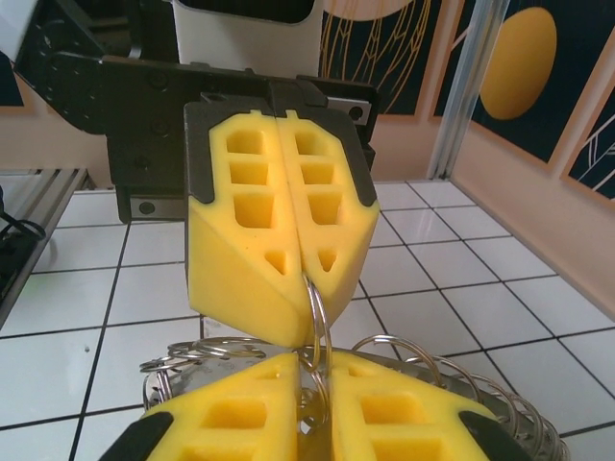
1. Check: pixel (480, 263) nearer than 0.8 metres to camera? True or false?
true
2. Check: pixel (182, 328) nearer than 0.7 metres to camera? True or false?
true
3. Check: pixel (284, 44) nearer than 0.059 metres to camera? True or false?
false
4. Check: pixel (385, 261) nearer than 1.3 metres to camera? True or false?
true
